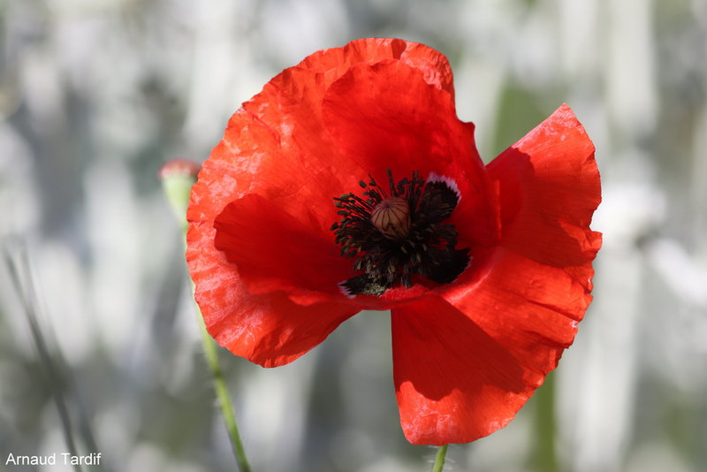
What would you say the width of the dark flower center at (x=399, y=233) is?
21 millimetres.
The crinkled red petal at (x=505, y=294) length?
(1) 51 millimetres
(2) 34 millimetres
(1) 51 millimetres
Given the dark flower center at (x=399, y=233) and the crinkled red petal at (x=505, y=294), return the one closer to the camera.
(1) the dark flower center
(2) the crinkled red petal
(2) the crinkled red petal
